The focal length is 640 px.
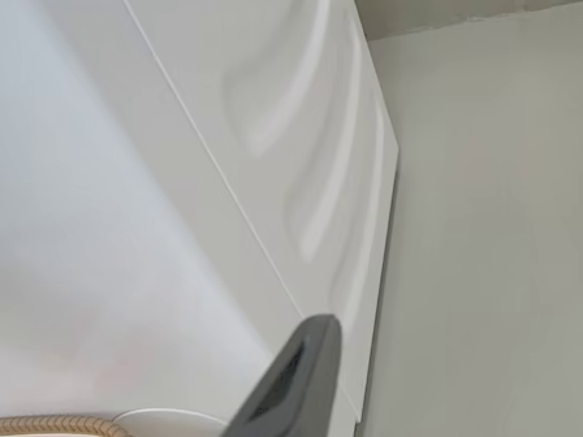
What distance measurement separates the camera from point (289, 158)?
488 millimetres

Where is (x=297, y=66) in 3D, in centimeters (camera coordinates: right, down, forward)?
(0.6, -11.9, 53.2)

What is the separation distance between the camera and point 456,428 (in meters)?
0.528

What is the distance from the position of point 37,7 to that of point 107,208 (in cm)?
10.1

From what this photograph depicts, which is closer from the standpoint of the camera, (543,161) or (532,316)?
(532,316)

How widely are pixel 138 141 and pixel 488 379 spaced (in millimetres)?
379

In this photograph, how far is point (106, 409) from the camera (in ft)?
1.613

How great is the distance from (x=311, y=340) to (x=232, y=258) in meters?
0.288

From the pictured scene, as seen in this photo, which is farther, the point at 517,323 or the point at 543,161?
the point at 543,161

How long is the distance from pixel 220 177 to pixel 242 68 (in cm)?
8.8

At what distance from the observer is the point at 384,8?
1096 millimetres

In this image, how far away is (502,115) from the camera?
844 mm

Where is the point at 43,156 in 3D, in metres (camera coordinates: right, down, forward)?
(-0.112, -0.027, 0.333)

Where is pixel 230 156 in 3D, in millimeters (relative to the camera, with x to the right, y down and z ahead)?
(-34, -36, 406)

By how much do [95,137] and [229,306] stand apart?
4.80 inches

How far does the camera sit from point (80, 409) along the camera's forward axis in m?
0.497

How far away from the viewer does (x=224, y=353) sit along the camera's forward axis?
16.50 inches

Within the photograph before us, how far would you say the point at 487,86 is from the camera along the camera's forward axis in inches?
35.78

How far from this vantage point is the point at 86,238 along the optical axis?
1.201 feet

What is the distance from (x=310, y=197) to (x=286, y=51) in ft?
0.366
